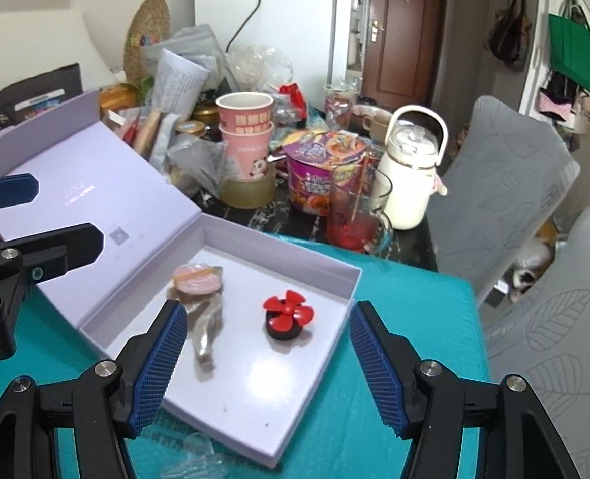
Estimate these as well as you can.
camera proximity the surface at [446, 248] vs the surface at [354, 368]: The surface at [354, 368]
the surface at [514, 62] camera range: 1.342 m
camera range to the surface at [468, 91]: 2.447 m
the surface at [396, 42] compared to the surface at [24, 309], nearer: The surface at [24, 309]
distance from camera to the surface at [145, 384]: 0.069 m
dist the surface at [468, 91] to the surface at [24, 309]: 3.341 m
